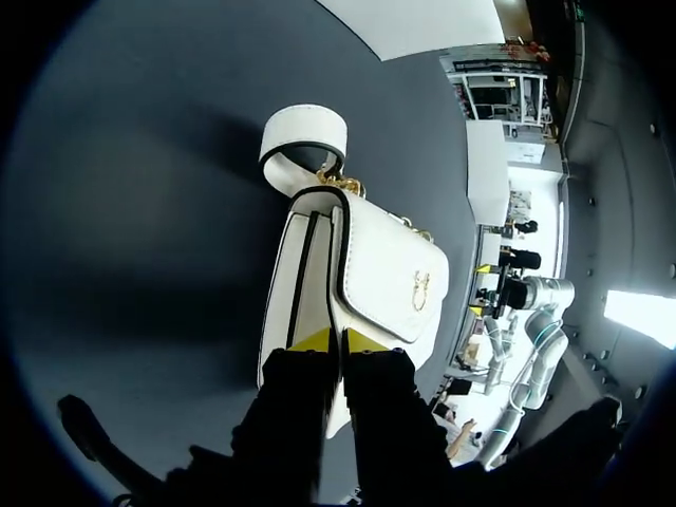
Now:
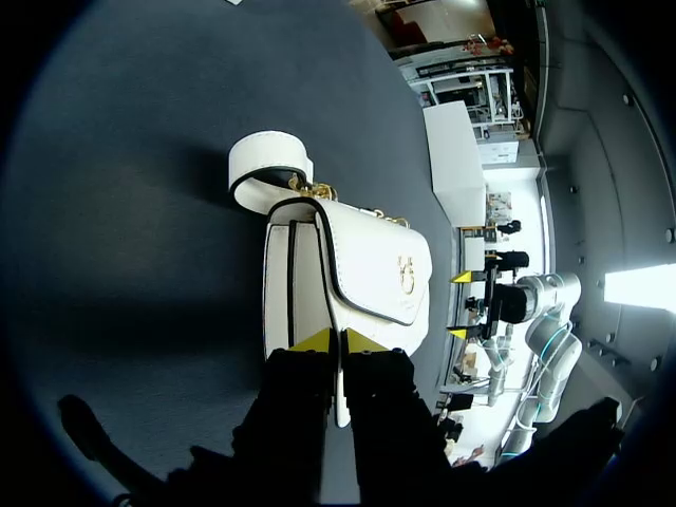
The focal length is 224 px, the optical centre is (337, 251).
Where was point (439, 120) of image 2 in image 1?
[479, 134]
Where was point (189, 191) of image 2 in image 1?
moved
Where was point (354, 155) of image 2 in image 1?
[431, 180]
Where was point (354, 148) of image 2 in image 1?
[432, 174]
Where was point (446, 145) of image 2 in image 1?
[482, 157]
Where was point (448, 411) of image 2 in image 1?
[447, 394]
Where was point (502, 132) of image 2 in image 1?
[530, 133]
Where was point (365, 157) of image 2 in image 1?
[436, 180]
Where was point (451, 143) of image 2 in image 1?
[486, 156]
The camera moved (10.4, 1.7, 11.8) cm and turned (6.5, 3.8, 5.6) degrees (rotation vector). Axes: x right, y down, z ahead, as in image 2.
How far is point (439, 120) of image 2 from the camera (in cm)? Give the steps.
In image 1: (479, 134)
Lens distortion: too large to triangulate
Depth ≈ 55.3 cm
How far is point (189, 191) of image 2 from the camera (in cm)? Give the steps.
In image 1: it moved, so can't triangulate
Depth ≈ 10.1 cm
